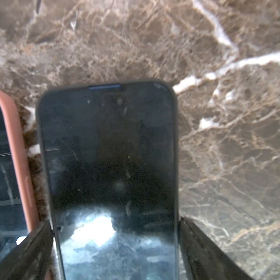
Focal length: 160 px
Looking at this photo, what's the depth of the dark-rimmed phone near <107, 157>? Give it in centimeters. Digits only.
8

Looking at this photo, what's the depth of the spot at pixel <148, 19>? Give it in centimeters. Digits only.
9

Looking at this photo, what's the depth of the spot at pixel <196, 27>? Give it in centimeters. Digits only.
9

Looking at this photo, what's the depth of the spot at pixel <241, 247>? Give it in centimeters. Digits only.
12

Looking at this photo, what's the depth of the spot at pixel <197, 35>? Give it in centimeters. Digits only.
9

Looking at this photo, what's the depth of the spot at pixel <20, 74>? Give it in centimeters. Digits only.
8

